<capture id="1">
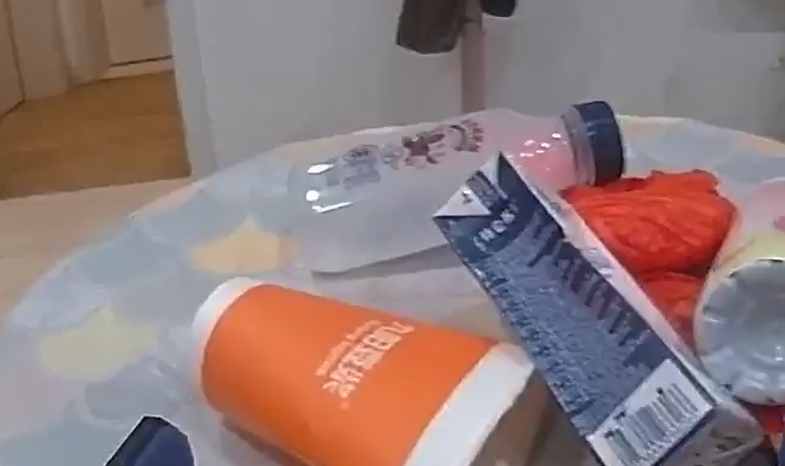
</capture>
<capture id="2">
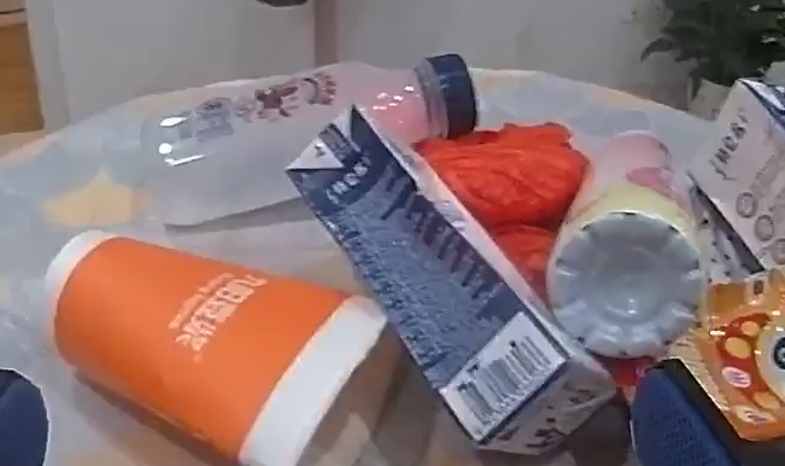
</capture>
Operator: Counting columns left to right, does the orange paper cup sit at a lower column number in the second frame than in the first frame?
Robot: yes
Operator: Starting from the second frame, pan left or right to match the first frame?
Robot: left
